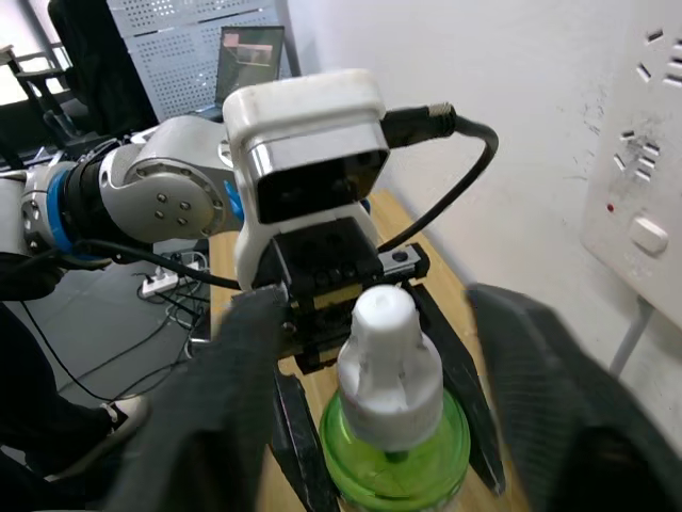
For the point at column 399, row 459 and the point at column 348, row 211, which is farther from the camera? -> the point at column 348, row 211
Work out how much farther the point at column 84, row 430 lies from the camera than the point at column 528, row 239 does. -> 0.607 meters
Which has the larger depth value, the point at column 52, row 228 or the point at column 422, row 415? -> the point at column 52, row 228
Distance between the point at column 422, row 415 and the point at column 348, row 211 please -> 0.081 meters
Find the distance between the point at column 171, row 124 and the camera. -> 0.230 meters
